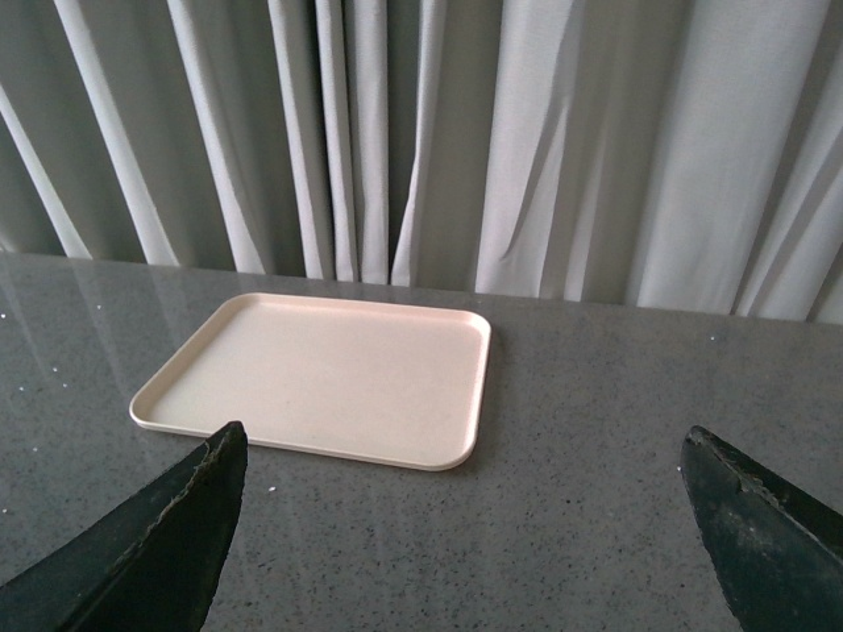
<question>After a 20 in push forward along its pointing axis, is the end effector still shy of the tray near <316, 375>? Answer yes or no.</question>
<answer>No</answer>
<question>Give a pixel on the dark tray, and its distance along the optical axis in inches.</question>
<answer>Not in frame</answer>
